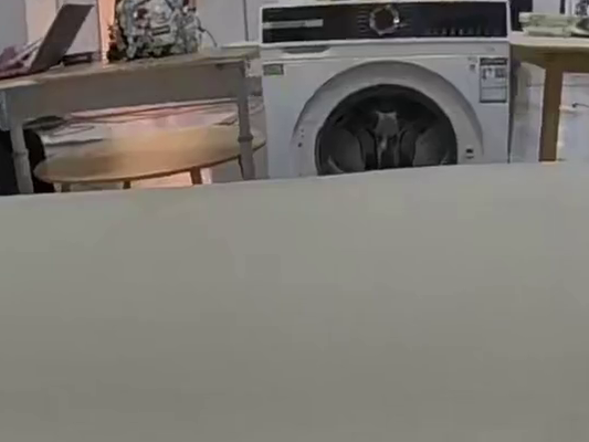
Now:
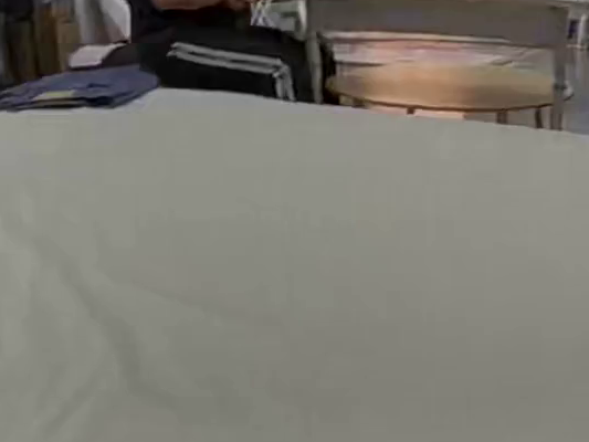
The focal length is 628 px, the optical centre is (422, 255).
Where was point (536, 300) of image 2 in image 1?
[82, 346]
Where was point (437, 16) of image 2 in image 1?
[120, 88]
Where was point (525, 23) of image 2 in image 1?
[205, 82]
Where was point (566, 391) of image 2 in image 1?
[71, 419]
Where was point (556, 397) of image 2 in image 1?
[61, 424]
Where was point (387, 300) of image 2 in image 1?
out of view
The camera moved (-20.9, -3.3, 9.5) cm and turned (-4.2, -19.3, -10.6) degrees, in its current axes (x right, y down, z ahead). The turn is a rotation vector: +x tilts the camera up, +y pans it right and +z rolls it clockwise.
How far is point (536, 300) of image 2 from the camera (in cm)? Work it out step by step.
Match in image 1: (82, 346)
Lens distortion: too large to triangulate
Depth ≈ 47.1 cm
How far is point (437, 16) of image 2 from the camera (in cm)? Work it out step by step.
Match in image 1: (120, 88)
Lens distortion: too large to triangulate
Depth ≈ 155.6 cm
